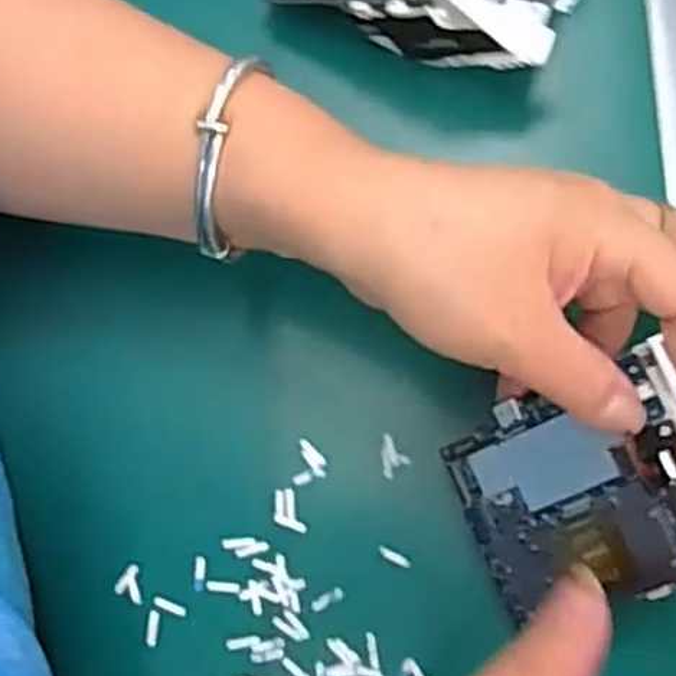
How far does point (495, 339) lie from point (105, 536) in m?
0.17

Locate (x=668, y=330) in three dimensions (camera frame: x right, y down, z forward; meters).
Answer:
(0.098, -0.002, 0.282)

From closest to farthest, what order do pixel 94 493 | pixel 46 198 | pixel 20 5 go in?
pixel 20 5 < pixel 46 198 < pixel 94 493

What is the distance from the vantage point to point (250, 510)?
0.36m

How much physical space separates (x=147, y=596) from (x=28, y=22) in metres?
0.20

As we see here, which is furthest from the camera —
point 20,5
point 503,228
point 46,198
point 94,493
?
point 94,493

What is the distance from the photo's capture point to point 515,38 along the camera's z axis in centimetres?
34.6

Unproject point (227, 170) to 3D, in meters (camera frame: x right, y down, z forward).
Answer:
(-0.033, -0.049, 0.290)

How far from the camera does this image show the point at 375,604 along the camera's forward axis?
0.35 meters

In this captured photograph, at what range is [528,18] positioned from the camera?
34.9 centimetres

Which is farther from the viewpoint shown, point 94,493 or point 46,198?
point 94,493

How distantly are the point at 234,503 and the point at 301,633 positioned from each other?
0.05 meters

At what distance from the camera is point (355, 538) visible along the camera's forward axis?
0.35 m

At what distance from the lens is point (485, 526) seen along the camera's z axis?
33.1 cm

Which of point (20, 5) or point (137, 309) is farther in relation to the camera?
point (137, 309)

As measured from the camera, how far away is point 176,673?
34.8 cm

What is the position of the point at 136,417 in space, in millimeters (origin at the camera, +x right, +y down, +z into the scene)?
(-76, 30, 374)

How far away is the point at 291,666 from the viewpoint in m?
0.34

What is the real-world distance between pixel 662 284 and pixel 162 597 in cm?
20.6

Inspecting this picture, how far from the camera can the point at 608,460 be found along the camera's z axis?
0.30 metres

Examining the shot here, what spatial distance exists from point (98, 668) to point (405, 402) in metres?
0.14

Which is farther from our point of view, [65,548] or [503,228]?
[65,548]
